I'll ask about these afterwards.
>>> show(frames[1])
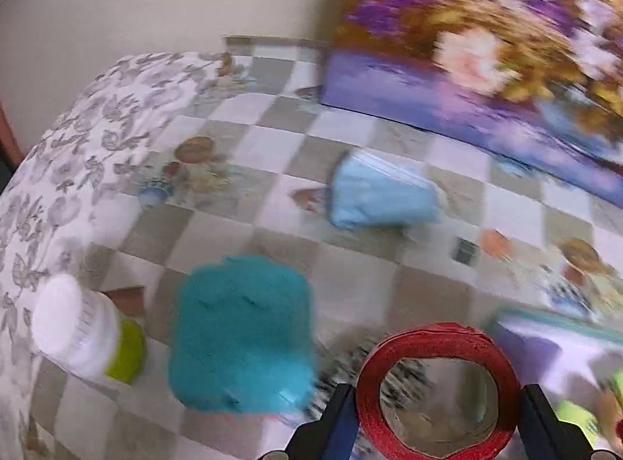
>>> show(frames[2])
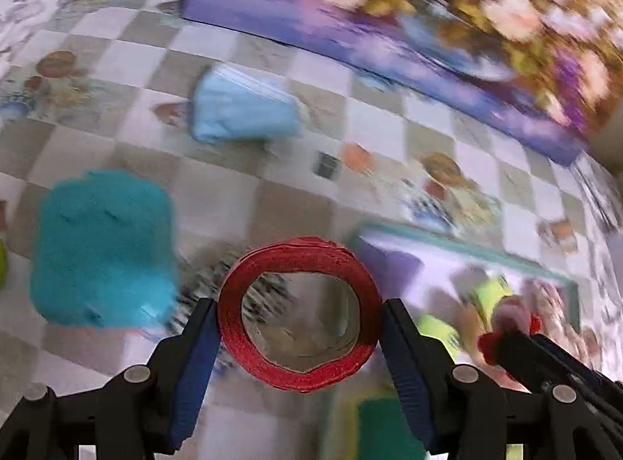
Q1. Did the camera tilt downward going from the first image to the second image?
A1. yes

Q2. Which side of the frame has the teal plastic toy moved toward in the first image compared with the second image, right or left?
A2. right

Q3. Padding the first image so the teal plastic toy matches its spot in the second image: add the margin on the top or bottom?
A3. bottom

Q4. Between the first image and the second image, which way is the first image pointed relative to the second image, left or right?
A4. left

